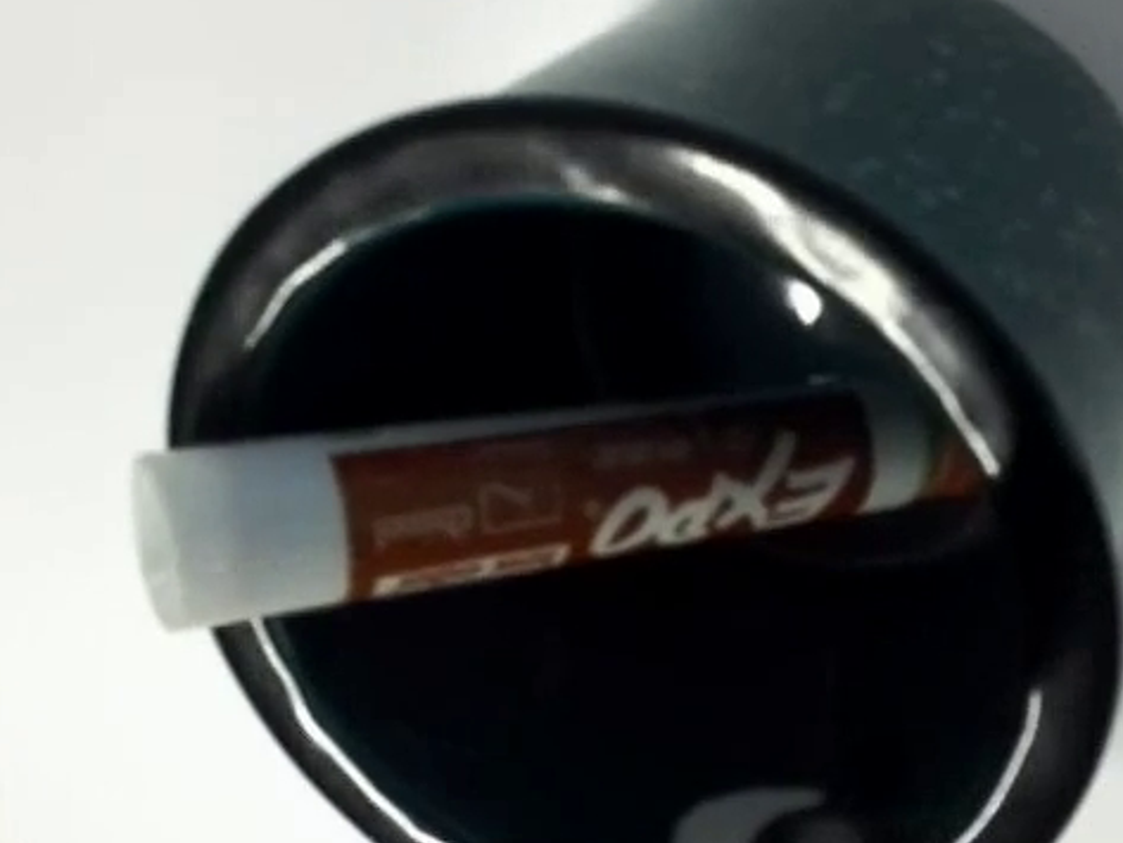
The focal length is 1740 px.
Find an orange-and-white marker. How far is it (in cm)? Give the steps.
Position in the image: (307, 521)
Opposite edges: (549, 414), (566, 563)
Size in pixels = sqrt((566 - 549)^2 + (563 - 414)^2) = 150 px
True size: about 1.6 cm
Distance from the camera = focal length * true size / size in pixels = 1740 * 1.6 / 150 = 18.6 cm
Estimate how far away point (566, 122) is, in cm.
15.5
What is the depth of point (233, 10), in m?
0.26
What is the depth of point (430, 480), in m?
0.18
